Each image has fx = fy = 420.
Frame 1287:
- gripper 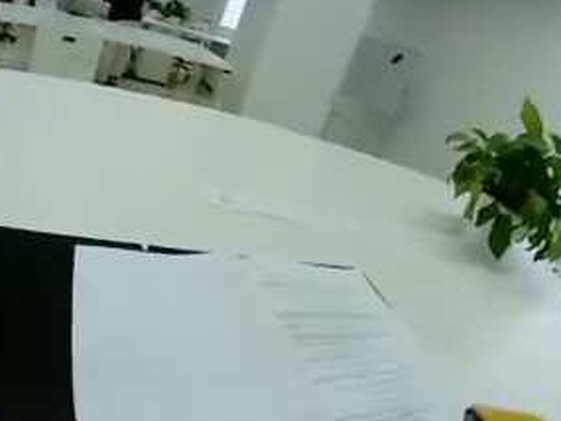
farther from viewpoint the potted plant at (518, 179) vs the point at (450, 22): the point at (450, 22)
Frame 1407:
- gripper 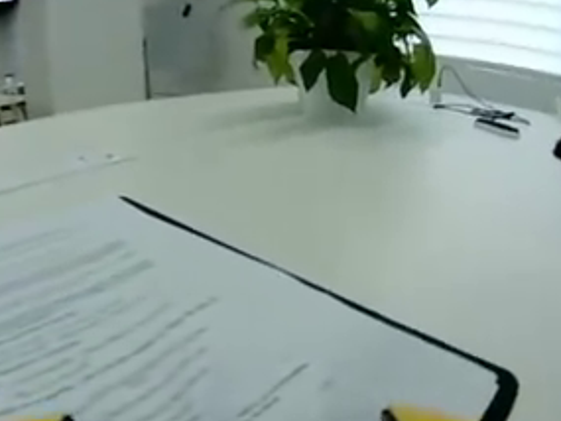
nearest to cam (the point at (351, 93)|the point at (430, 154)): the point at (430, 154)
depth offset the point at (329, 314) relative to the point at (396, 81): -62 cm
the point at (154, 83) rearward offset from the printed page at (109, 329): 334 cm
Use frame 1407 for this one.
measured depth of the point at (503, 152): 58 cm
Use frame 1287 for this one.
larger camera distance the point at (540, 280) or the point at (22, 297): the point at (540, 280)
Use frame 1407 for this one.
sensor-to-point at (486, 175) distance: 44 cm
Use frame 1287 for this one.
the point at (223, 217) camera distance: 57 cm
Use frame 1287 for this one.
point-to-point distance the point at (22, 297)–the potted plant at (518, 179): 96 cm
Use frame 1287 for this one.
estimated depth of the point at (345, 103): 399 cm
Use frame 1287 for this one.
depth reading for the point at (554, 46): 225 cm
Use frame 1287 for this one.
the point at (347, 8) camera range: 283 cm
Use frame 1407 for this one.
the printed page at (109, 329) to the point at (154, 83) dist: 370 cm
